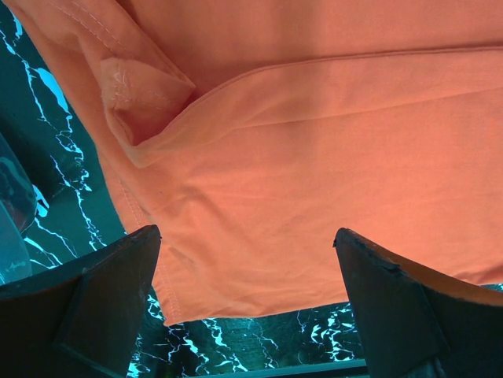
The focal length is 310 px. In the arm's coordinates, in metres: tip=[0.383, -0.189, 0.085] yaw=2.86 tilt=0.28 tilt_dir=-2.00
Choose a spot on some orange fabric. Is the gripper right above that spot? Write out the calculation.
Orange fabric: at (255, 127)
Where the gripper would land: (245, 161)
Gap right in the picture ≈ 0.006 m
Gap up in the picture ≈ 0.025 m
Picture right, in the arm's axes = (cos(yaw), sin(yaw)) = (cos(2.86), sin(2.86)) = (-0.961, 0.278)
Picture up, in the arm's axes = (-sin(yaw), cos(yaw)) = (-0.278, -0.961)
Move = gap right × picture right + gap up × picture up = 0.006 × (-0.961, 0.278) + 0.025 × (-0.278, -0.961) = (-0.013, -0.022) m
Goal = tip + move = (0.383, -0.189) + (-0.013, -0.022) = (0.370, -0.211) m
Distance to move = √((-0.013)² + (-0.022)²) = 0.026 m
Lined up (within 0.02 m)? 0.026 ≥ 0.02, so no
